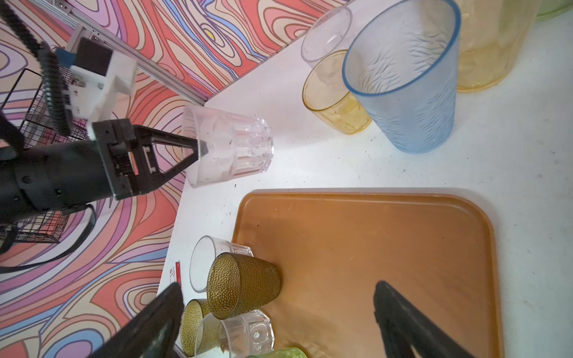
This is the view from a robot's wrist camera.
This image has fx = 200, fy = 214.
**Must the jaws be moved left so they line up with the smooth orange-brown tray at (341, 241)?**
No

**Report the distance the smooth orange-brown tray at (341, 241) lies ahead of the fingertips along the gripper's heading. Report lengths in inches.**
5.9

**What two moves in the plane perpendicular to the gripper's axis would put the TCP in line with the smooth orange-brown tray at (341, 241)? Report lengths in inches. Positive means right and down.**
3.7, 4.4

